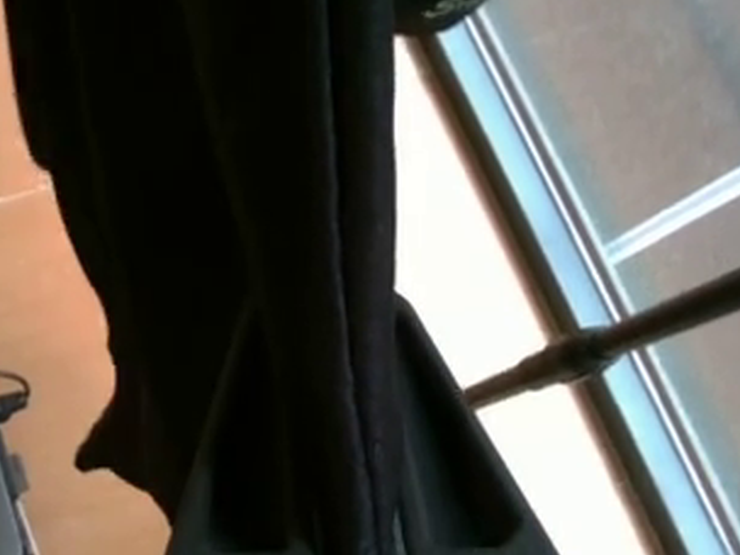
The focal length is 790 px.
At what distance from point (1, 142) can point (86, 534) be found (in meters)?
0.645

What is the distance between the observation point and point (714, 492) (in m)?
1.435

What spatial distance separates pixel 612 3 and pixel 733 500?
870 mm

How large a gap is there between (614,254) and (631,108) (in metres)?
0.263

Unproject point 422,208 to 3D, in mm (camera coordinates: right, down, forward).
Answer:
(90, -121, 1448)

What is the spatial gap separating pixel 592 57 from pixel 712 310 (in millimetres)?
1086

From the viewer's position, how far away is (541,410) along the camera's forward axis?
4.604 ft

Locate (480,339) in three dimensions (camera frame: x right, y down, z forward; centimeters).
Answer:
(18.8, 11.0, 139.4)

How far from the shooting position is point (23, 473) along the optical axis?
1049 mm

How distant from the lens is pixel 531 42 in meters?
1.533

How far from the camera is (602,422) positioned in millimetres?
1427

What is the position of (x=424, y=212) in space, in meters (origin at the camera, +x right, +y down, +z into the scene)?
(0.094, -0.113, 1.447)

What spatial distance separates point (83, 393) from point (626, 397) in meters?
0.925

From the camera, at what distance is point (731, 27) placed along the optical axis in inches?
46.14

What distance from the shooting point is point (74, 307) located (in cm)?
119.9

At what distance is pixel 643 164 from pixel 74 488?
106.8 cm

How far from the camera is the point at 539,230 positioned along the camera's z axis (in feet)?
4.813

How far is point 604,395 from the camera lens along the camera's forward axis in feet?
4.695
